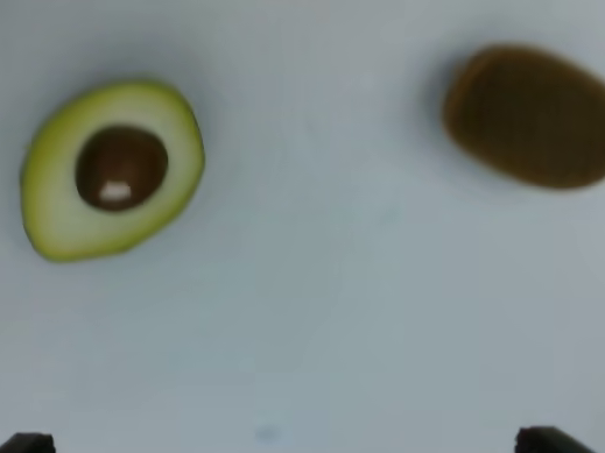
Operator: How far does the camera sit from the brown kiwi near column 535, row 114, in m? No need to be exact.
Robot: The camera is 0.30 m from the brown kiwi near column 535, row 114.
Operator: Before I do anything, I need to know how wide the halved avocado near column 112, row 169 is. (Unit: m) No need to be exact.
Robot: Close to 0.07 m.
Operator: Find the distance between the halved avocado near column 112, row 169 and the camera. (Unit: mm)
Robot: 274 mm from the camera.
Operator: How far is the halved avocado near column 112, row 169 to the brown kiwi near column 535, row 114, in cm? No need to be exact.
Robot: Around 18 cm, point to point.
